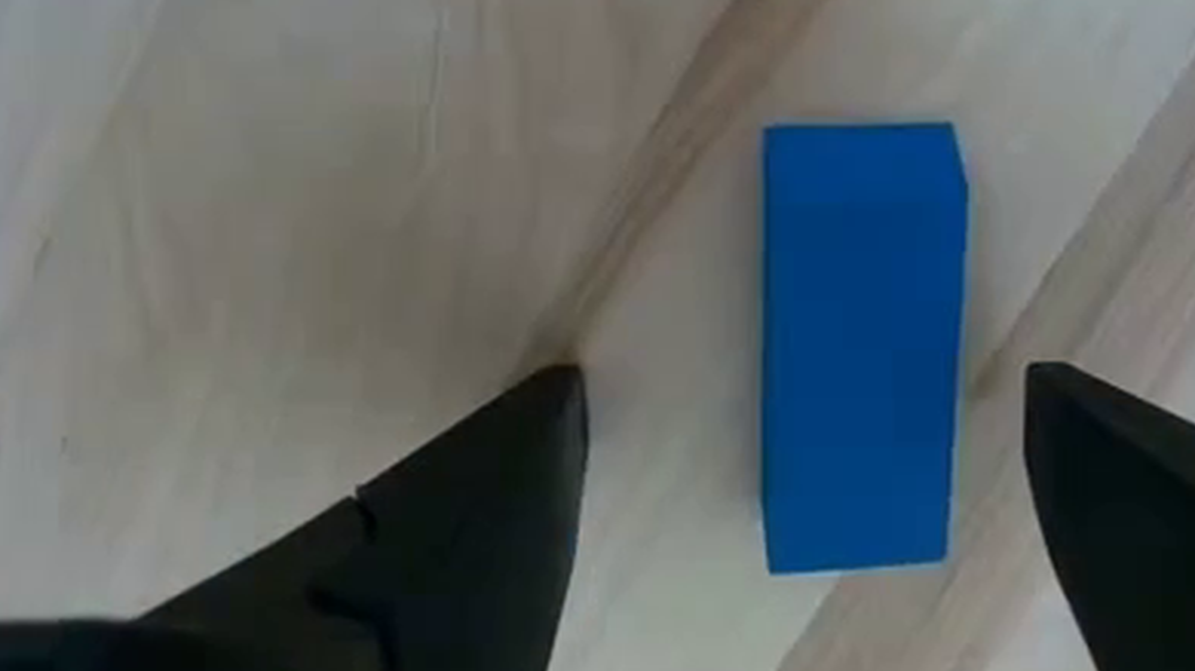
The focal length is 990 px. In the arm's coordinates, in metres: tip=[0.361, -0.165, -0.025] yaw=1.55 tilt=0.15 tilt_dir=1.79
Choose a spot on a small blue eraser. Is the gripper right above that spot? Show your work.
Small blue eraser: at (862, 182)
Spot straight below the gripper: (794, 398)
Offset right in the picture: about 0.005 m
Offset up in the picture: about 0.025 m
Picture right, in the arm's axes = (cos(yaw), sin(yaw)) = (cos(1.55), sin(1.55)) = (0.021, 1.000)
Picture up, in the arm's axes = (-sin(yaw), cos(yaw)) = (-1.000, 0.021)
Move = offset right * picture right + offset up * picture up = 0.005 * (0.021, 1.000) + 0.025 * (-1.000, 0.021) = (-0.025, 0.006) m
Goal = tip + move = (0.361, -0.165) + (-0.025, 0.006) = (0.336, -0.159) m
Distance to move = sqrt((-0.025)^2 + 0.006^2) = 0.026 m
Lined up (within 0.02 m)? 0.026 >= 0.02, so no
